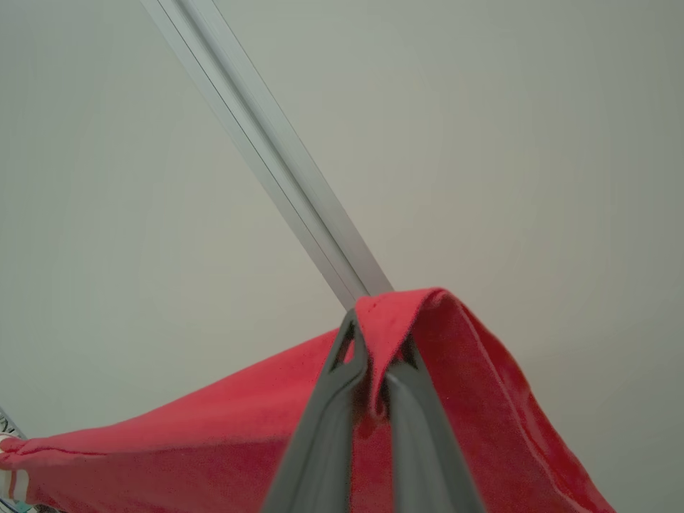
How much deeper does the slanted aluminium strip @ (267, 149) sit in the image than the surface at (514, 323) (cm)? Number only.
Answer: 7.2
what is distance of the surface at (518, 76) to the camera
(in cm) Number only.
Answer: 29.1
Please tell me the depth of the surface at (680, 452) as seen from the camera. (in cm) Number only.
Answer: 29.7
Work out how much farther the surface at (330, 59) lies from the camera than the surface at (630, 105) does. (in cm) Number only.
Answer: 9.5
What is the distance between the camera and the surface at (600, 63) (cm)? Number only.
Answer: 26.5
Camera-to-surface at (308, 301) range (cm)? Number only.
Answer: 44.3
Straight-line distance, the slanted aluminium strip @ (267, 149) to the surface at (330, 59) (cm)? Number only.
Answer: 11.4
